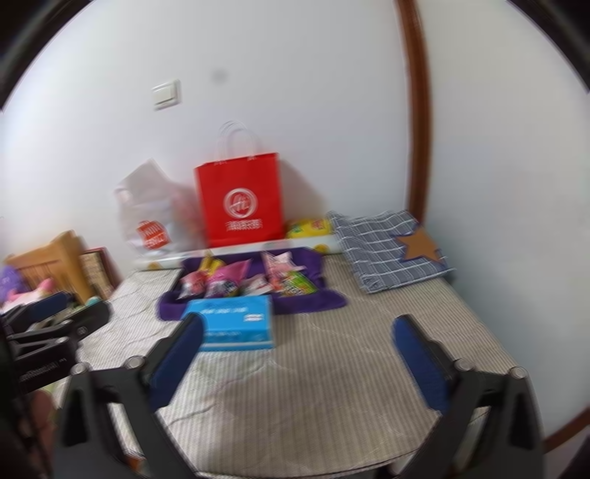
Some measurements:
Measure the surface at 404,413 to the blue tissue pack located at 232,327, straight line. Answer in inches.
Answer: 11.2 in
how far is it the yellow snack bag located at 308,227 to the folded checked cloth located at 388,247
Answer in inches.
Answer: 9.6 in
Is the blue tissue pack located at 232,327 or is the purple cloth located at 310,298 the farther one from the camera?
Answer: The purple cloth
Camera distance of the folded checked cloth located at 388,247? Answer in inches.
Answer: 22.6 in
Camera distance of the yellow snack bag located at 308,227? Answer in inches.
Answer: 27.1 in
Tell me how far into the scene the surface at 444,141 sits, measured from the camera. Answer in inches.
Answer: 20.2 in
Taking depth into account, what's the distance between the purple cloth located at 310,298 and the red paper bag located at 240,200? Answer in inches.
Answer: 13.2 in
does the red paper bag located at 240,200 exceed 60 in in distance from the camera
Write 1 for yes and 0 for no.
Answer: 0
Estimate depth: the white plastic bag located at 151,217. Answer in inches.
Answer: 21.0 in
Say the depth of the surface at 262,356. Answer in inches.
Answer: 13.3 in
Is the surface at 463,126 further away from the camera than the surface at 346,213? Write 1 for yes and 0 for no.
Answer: 0
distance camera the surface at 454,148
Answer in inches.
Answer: 18.9 in
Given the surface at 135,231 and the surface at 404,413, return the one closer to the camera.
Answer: The surface at 404,413
